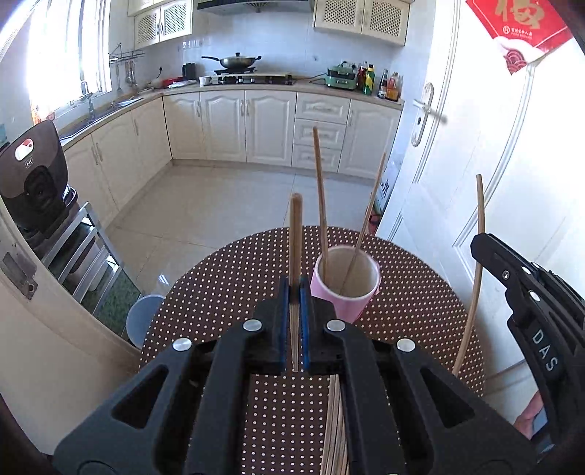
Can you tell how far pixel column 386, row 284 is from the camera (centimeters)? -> 36.1 cm
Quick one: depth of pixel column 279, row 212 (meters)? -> 1.522 m
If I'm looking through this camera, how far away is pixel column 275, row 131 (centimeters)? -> 165.7 cm
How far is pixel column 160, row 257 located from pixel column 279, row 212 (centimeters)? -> 82.4 cm
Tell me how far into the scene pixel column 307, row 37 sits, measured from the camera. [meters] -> 1.478 m
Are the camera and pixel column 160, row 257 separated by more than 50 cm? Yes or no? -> yes
